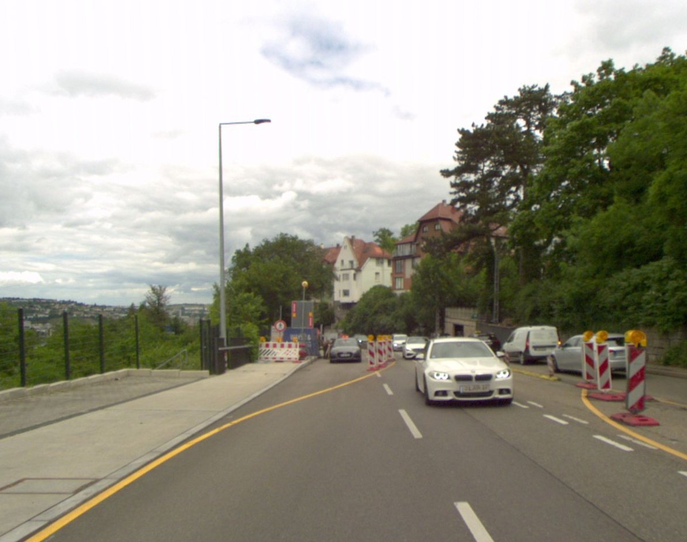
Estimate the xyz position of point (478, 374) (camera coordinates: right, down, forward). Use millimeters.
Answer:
(3089, 2373, 11473)

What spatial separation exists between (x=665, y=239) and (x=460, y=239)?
18816 millimetres

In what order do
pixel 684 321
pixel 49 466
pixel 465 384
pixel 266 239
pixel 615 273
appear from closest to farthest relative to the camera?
1. pixel 49 466
2. pixel 465 384
3. pixel 684 321
4. pixel 615 273
5. pixel 266 239

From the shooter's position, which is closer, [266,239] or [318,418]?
[318,418]

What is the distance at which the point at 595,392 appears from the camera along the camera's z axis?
1309 cm

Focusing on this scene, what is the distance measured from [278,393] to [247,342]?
34.4 ft

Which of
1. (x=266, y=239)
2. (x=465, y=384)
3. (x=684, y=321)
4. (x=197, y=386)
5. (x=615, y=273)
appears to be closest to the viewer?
(x=465, y=384)

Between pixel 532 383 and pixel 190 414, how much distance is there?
10349 millimetres

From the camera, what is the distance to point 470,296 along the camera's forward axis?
72.1 meters

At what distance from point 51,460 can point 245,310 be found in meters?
26.0

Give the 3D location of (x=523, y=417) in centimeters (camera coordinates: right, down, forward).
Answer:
(344, 278, 946)

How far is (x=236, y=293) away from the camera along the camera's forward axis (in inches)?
1376

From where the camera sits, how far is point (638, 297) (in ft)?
65.6

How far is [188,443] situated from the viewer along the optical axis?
8.19 m

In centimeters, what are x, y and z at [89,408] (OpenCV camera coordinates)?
(-562, 313, 1198)

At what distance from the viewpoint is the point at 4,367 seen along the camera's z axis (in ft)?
109

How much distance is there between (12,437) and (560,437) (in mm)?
8792

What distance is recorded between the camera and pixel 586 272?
26335mm

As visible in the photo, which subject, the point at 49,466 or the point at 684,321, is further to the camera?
the point at 684,321

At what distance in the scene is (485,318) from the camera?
50.7m

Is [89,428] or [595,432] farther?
[89,428]

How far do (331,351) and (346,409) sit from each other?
23881 mm

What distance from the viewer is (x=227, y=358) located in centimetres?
2207
